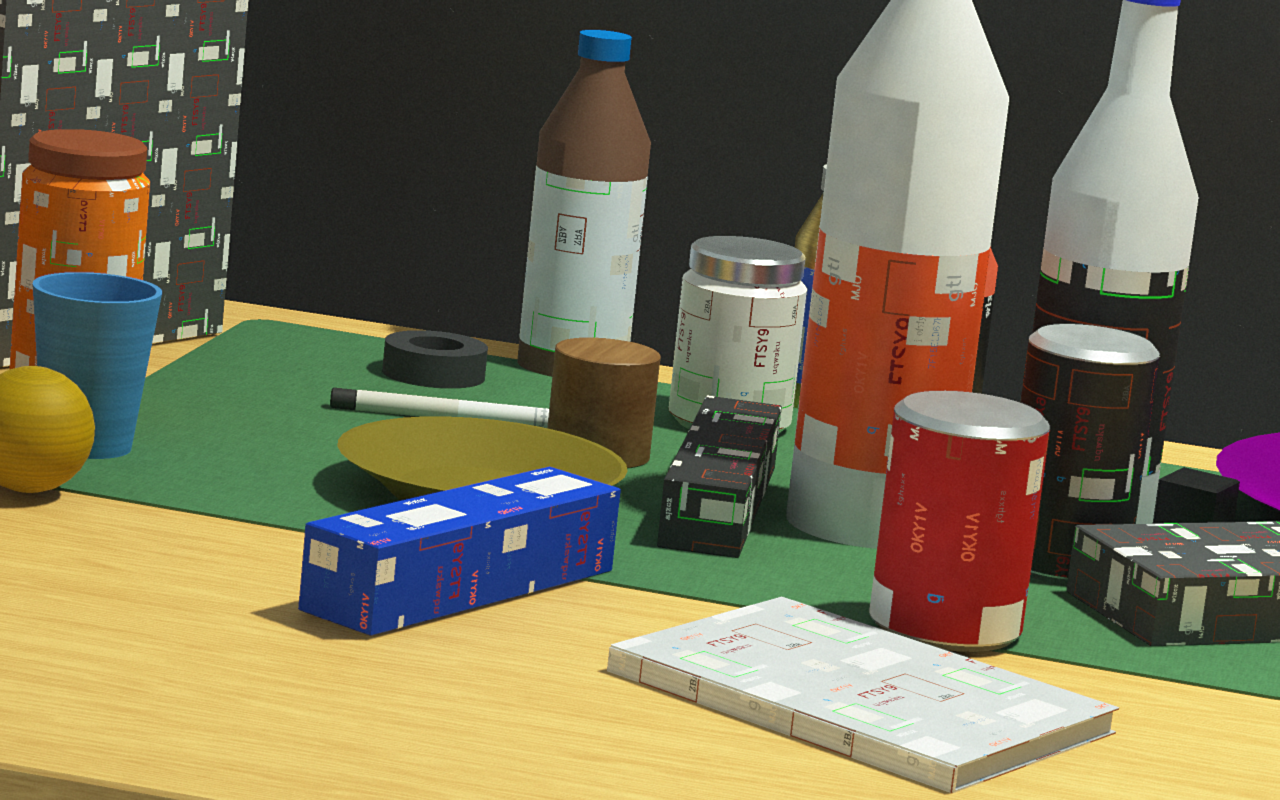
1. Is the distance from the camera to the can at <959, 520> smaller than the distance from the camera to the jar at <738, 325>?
Yes.
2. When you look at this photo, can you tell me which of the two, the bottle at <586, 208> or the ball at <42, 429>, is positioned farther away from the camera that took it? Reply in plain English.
Farther: the bottle
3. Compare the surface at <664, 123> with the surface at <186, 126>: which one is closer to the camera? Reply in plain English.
The surface at <186, 126>.
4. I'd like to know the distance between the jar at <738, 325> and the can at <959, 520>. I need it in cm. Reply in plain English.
The distance is about 37 cm.
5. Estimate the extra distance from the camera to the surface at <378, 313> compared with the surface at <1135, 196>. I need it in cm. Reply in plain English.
By about 74 cm.
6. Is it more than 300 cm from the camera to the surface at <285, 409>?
No.
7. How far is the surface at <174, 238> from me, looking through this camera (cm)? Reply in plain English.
The depth is 225 cm.
